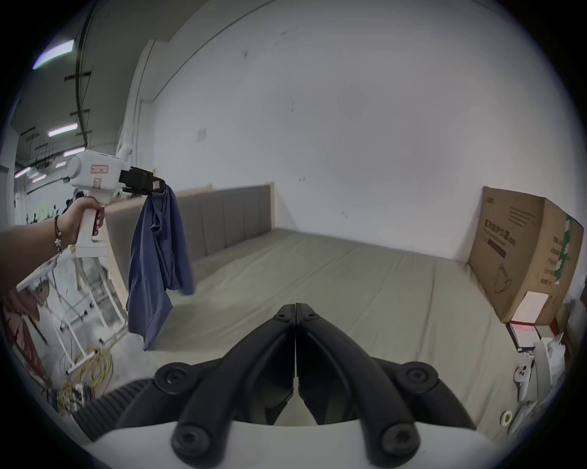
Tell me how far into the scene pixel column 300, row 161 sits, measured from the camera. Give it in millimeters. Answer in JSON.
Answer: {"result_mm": 1201}
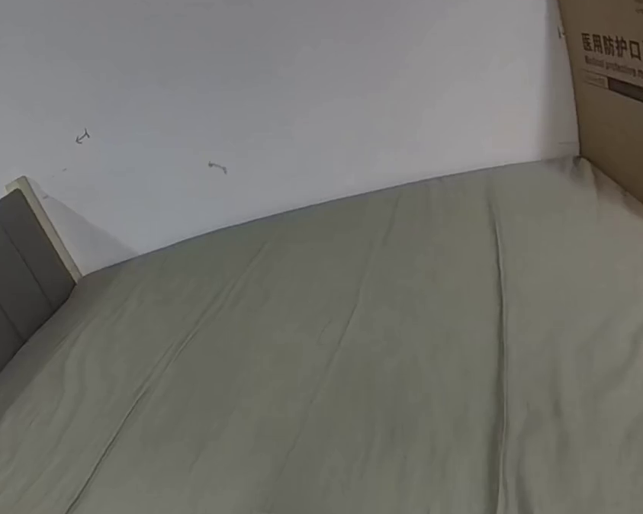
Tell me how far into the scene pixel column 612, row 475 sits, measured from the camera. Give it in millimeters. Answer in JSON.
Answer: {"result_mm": 306}
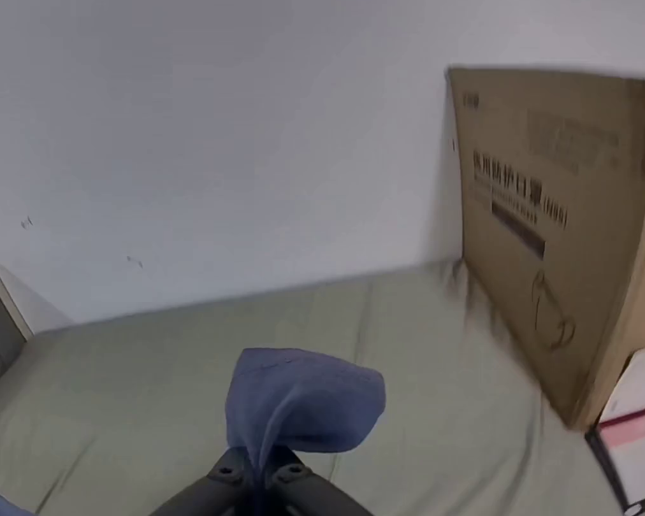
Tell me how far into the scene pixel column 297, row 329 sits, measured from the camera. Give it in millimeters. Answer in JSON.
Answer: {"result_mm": 816}
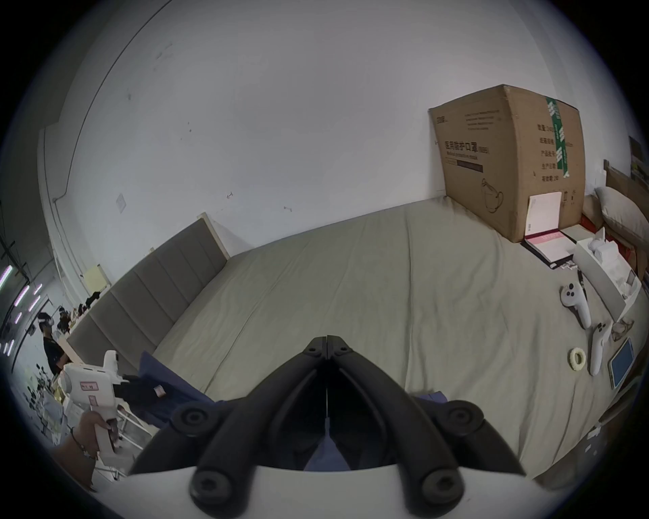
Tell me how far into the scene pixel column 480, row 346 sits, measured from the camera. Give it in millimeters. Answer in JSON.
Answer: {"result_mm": 262}
